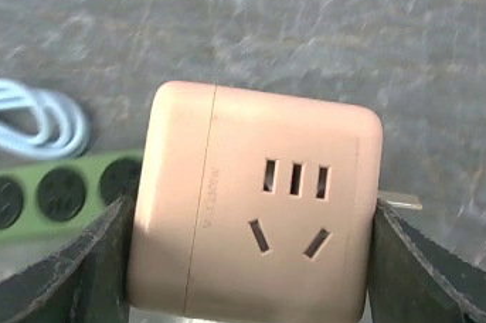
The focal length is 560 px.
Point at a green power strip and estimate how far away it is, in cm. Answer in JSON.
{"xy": [41, 200], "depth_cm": 35.5}
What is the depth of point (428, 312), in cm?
9.4
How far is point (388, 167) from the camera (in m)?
0.344
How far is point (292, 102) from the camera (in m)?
0.135
